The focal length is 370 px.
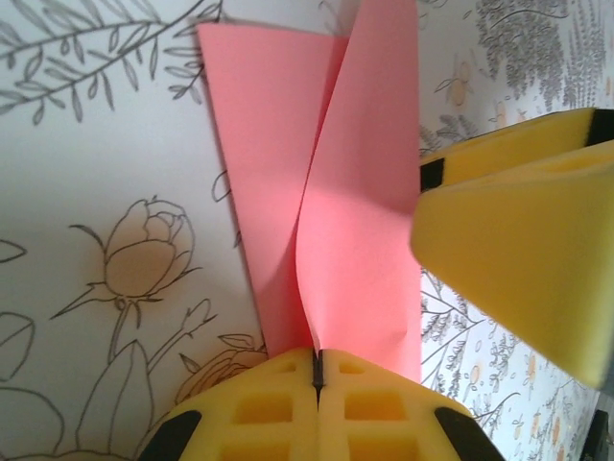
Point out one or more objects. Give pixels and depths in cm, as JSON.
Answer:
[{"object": "paper", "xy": [365, 192], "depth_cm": 10.3}]

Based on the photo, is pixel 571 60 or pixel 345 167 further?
pixel 571 60

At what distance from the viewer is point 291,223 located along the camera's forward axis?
91 millimetres

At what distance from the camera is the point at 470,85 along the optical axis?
0.159 meters

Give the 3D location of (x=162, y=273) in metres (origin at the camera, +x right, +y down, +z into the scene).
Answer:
(-0.028, 0.008, 0.071)

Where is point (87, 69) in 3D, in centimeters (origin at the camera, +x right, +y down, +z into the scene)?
(-3.7, -2.7, 6.1)

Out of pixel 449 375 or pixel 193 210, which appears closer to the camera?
pixel 193 210

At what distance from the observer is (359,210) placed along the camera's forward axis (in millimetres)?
103

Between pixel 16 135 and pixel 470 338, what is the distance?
0.587 feet

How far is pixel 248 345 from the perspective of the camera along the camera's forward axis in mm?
86

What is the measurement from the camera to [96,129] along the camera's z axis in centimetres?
6.2

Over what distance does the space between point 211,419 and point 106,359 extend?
0.022 metres

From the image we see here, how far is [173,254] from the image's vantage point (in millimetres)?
73

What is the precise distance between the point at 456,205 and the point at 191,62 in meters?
0.059

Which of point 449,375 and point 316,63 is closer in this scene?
point 316,63

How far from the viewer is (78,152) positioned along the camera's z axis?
0.061 m

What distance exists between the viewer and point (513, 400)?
0.221 metres

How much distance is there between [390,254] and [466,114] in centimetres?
8.5
